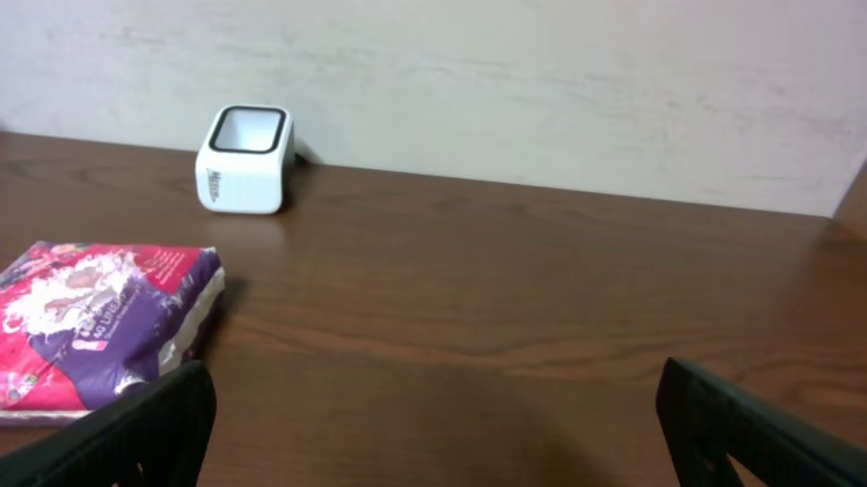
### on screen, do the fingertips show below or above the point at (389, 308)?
below

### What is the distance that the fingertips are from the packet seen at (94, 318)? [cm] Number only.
24.0

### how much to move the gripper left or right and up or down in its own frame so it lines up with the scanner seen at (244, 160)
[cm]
left 19.2 and down 3.9

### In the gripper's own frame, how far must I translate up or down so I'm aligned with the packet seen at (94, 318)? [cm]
down 6.9

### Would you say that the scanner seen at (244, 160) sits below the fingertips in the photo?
no

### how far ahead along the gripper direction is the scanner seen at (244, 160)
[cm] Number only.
36.9

